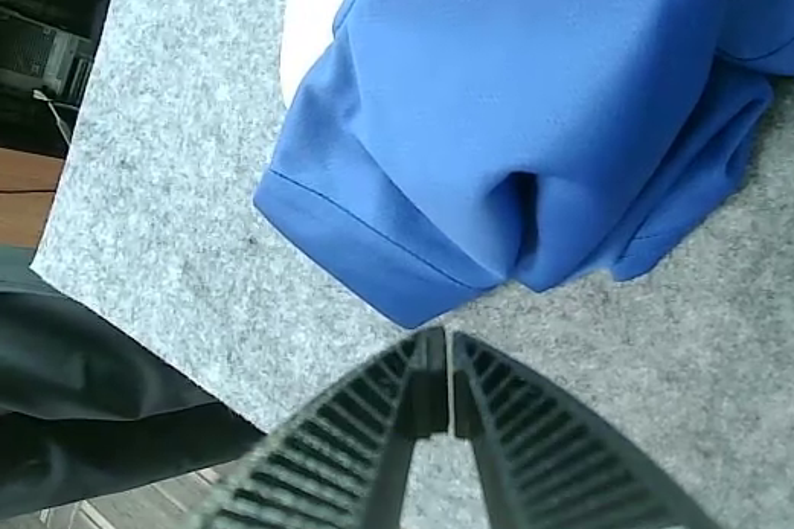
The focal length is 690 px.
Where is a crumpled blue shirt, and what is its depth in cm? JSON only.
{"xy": [564, 76], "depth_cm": 14.7}
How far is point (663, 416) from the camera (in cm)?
23.4
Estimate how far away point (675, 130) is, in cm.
16.2
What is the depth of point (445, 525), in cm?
27.0
